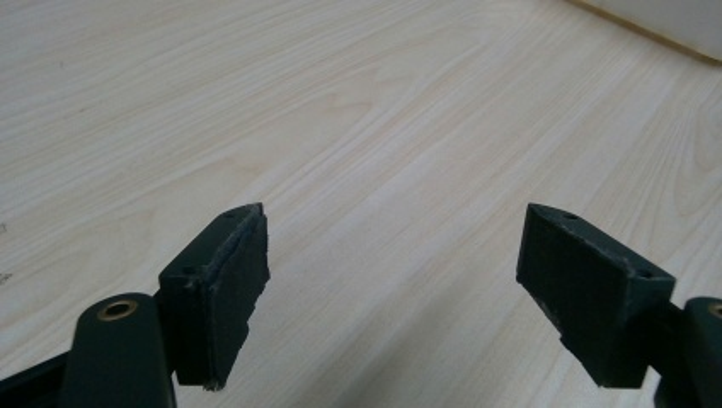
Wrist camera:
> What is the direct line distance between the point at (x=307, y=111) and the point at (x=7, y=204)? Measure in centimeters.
15.2 centimeters
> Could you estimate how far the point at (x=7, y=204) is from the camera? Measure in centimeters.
17.2 centimeters
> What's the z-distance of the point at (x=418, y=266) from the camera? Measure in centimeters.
16.4 centimeters
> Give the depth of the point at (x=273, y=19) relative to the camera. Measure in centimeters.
27.8 centimeters
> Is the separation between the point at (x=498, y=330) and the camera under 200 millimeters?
yep
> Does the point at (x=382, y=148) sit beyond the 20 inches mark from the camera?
nope
